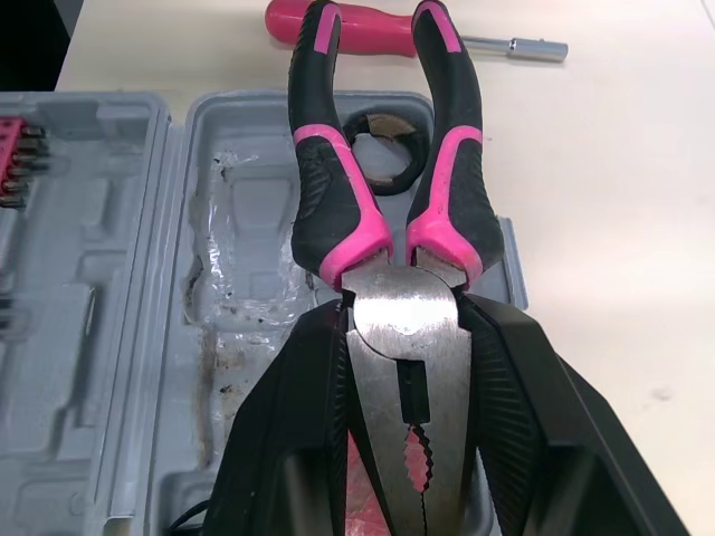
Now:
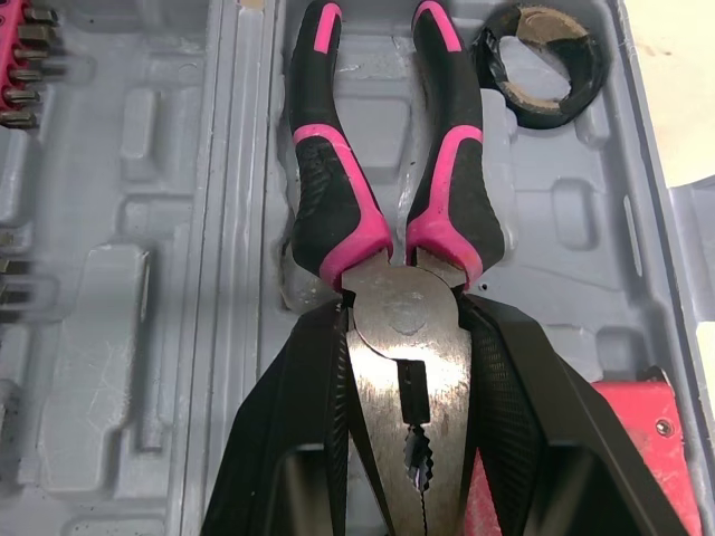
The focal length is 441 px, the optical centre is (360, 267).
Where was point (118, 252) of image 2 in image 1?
[73, 288]
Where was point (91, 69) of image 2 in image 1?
[66, 166]
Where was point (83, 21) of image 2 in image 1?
[63, 134]
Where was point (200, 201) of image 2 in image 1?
[130, 251]
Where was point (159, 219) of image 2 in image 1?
[104, 266]
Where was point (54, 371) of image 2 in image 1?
[21, 370]
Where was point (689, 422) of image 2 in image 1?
hidden
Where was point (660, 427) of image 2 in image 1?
hidden
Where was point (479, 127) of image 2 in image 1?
on the gripper
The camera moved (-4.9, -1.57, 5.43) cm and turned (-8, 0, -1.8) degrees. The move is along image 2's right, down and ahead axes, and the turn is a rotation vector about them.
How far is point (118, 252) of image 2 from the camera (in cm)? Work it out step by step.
Match in image 1: (73, 288)
Lens distortion: small
Corrected for the turn = (73, 288) rotated by (8, 0, 1.8) degrees = (72, 217)
Shift in x = 72 - 118 = -46 px
Pixels from centre = 72 - 360 = -288 px
Depth = (focal length * move right - pixels from centre * move ahead) / shift = (441 * (-4.9) - (-288) * 5.43) / (-46) = (-2160.9 - (-1563.84)) / (-46) = -597.06 / (-46) = 13.0 cm
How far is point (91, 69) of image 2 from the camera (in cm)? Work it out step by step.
Match in image 1: (66, 166)
Lens distortion: small
Corrected for the turn = (66, 166) rotated by (8, 0, 1.8) degrees = (57, 89)
Shift in x = 57 - 91 = -34 px
Pixels from centre = 57 - 360 = -303 px
Depth = (focal length * move right - pixels from centre * move ahead) / shift = (441 * (-4.9) - (-303) * 5.43) / (-34) = (-2160.9 - (-1645.29)) / (-34) = -515.61 / (-34) = 15.2 cm
